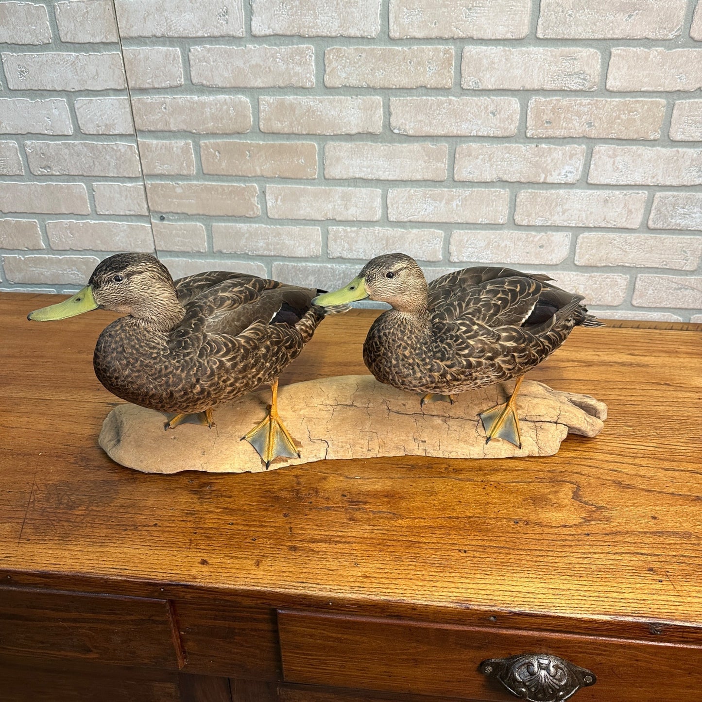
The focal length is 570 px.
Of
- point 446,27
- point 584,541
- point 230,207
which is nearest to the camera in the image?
point 584,541

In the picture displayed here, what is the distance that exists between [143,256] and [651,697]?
2.95 feet

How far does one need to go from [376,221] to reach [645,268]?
2.08 ft

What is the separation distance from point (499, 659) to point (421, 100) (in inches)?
40.3

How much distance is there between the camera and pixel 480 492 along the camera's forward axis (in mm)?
862

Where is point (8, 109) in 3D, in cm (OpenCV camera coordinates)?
(-78, -55, 130)

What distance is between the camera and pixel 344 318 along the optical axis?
1.42 meters

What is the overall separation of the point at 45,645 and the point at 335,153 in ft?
3.43

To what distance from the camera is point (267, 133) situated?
1256mm

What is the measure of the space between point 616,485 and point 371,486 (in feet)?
1.22

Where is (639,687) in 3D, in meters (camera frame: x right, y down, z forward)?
(0.37, 0.44, 0.74)

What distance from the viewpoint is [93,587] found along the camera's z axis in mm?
739

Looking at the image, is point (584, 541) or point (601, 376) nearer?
point (584, 541)

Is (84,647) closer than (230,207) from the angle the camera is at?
Yes

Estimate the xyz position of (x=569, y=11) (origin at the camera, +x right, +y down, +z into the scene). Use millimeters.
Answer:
(415, -645, 1088)

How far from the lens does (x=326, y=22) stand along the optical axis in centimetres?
114

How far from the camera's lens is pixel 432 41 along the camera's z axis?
1.14 meters

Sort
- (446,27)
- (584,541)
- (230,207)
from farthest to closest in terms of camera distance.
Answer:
(230,207), (446,27), (584,541)

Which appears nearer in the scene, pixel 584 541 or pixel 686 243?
pixel 584 541

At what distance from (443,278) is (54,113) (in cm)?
97

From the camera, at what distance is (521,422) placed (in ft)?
3.18

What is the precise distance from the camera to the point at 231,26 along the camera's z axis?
3.80 feet

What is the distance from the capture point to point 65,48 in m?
1.23
